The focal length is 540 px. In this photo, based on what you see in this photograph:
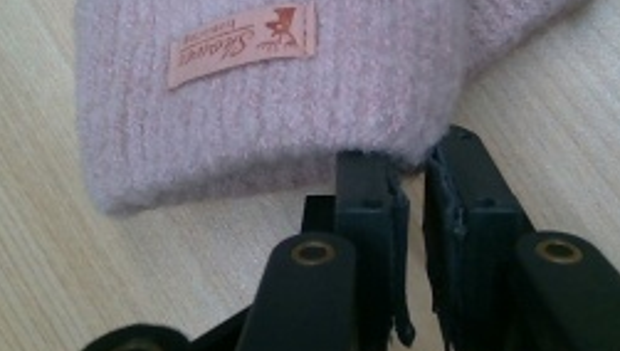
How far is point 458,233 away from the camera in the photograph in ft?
0.240

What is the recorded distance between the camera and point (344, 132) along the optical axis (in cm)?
8.4

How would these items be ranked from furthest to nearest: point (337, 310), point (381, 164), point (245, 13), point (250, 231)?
point (250, 231), point (245, 13), point (381, 164), point (337, 310)

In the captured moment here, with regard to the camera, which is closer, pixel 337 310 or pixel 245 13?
pixel 337 310

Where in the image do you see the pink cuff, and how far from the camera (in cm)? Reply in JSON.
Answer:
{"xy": [285, 67], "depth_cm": 10.2}

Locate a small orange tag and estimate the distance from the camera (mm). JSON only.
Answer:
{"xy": [245, 48], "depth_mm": 104}

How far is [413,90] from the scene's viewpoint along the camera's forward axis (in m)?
0.083

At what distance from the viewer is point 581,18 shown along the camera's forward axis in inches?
4.71

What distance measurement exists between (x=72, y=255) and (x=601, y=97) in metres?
0.134

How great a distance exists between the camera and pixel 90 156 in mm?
119

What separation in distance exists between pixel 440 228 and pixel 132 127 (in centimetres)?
6.9

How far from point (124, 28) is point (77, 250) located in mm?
58

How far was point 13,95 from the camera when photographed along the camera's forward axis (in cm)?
14.4

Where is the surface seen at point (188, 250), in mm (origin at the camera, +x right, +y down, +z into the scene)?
(-29, 18, 136)

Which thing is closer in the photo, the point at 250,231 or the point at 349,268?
the point at 349,268

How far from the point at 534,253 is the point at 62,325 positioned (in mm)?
119

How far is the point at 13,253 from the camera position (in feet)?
0.472

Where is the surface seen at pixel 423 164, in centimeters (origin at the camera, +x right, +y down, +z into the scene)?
(1.9, -0.2, 8.9)

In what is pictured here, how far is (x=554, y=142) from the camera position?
121 mm
